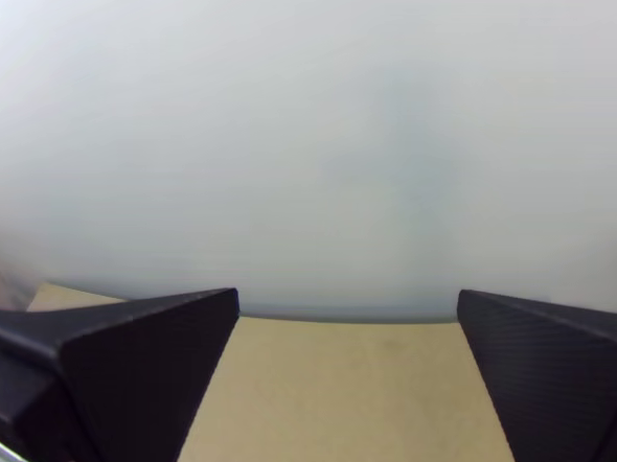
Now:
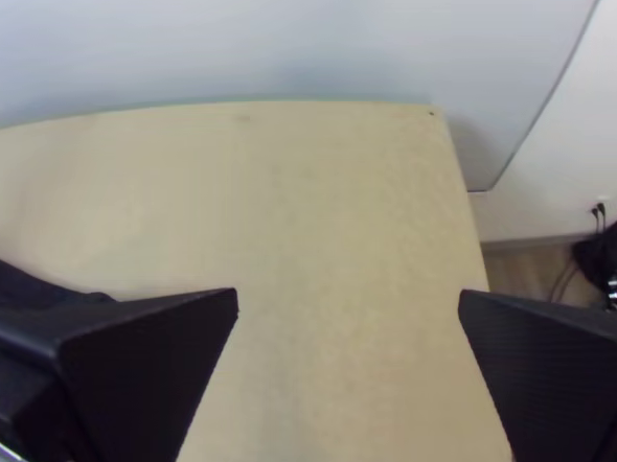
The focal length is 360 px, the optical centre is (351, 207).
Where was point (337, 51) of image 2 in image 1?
[474, 272]
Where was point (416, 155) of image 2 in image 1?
hidden
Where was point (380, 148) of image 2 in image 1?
hidden
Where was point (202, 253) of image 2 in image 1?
out of view
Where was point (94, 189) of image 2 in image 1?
[240, 403]
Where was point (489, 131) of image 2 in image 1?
[598, 310]
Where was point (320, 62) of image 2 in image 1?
[457, 281]
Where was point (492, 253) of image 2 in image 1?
hidden
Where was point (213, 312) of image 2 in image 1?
on the gripper
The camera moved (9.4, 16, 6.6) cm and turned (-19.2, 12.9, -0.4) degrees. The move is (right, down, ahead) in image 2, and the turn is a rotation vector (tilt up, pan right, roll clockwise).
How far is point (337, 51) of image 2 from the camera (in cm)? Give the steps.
Match in image 1: (474, 272)
Lens distortion: too large to triangulate
Depth ~ 53.9 cm
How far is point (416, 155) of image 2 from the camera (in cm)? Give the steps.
Match in image 1: hidden, so can't triangulate
Depth ~ 50.4 cm
